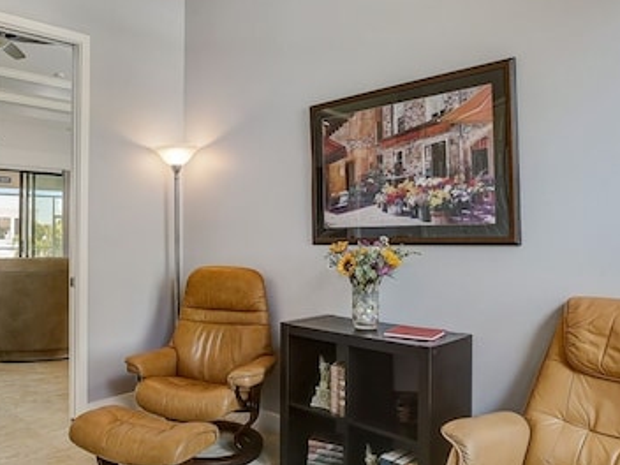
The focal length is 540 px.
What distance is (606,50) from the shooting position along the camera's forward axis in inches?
90.7

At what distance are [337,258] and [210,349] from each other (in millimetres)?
950

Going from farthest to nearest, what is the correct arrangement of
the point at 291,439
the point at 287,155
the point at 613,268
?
the point at 287,155 > the point at 291,439 > the point at 613,268

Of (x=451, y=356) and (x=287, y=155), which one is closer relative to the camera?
(x=451, y=356)

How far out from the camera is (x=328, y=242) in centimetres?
312

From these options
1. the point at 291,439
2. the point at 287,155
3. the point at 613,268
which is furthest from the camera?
the point at 287,155

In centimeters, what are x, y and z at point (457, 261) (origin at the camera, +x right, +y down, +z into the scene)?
(67, 14, 268)

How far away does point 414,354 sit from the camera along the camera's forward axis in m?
2.33

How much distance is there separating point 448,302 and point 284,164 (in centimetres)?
129

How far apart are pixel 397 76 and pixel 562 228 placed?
1.09 meters

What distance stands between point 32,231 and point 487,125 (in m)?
9.06

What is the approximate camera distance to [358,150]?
298 centimetres

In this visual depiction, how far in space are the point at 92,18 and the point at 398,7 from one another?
77.6 inches

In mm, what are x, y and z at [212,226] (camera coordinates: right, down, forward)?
(-701, -43, 3743)

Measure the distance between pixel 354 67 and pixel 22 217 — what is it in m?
8.37

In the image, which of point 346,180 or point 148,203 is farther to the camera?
point 148,203

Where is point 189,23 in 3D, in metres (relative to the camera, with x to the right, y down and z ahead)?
(-0.92, -1.58, 3.96)

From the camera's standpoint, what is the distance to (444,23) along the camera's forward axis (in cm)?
274

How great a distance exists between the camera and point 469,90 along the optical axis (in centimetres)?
261

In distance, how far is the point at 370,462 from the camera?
8.25 ft

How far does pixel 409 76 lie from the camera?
2.84 metres

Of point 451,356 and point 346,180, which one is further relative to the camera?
point 346,180

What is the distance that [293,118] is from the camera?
333cm
